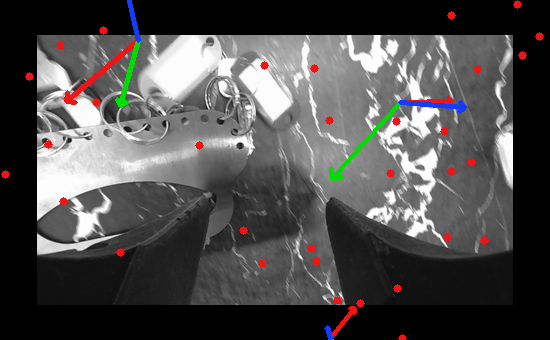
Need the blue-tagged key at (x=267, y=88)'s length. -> Around 4.9 cm, longest side.
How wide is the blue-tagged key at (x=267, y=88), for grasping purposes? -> Looks like 2.0 cm.
